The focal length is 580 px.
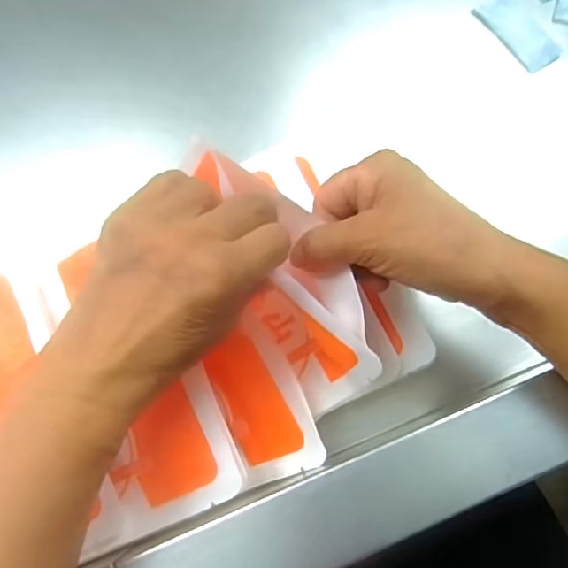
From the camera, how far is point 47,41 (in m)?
0.46

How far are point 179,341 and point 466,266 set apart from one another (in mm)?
132

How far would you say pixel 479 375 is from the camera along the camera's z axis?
388 millimetres

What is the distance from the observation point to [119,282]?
246 millimetres

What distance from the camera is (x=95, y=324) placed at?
0.817 ft

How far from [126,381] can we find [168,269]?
0.168 ft

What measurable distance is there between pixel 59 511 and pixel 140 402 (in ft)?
0.17

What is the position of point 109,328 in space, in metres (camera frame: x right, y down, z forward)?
(-0.074, 0.019, 0.246)

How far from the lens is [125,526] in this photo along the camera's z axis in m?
0.31

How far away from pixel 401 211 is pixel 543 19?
0.26 metres

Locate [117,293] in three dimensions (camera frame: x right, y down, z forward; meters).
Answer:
(-0.070, 0.004, 0.247)

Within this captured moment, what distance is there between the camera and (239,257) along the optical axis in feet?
0.81

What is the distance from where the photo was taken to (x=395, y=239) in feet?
0.89

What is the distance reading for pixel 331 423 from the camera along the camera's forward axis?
1.313 feet

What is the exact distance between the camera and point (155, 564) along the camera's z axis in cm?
27.8

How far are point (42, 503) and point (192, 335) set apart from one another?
3.48 inches

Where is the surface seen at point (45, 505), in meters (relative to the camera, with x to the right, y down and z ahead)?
(-0.095, 0.089, 0.231)

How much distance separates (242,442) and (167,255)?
14.2cm
